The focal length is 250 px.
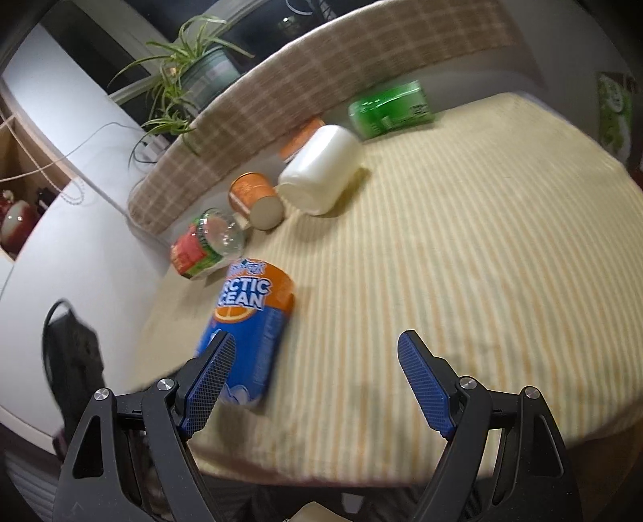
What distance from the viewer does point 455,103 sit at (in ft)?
0.940

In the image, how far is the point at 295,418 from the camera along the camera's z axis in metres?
0.163

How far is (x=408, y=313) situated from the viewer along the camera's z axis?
0.537ft

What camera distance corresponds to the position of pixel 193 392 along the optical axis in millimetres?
70

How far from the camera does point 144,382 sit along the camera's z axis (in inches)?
12.78

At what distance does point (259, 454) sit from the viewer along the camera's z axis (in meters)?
0.157

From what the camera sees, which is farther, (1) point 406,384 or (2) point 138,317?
(2) point 138,317

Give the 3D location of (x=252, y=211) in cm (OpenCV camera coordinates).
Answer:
(-8.0, -7.0, 29.8)

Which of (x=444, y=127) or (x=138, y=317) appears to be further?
(x=138, y=317)

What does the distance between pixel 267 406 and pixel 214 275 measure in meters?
0.234

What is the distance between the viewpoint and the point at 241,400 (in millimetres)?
161

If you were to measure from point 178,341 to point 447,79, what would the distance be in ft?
1.902

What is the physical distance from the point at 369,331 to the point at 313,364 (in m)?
0.051

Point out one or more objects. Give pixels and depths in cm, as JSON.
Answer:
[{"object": "white cup", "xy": [322, 169], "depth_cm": 24.2}, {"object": "checked cushion", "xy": [322, 80], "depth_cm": 29.3}, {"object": "bottle", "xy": [249, 333], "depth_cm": 17.9}, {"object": "green packet", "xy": [392, 109], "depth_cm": 27.2}]

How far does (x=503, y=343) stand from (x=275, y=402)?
6.84 inches

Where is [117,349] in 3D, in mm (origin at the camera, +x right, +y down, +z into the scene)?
(-449, 186, 402)

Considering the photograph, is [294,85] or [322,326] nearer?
[322,326]

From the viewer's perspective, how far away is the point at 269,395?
18.8 centimetres
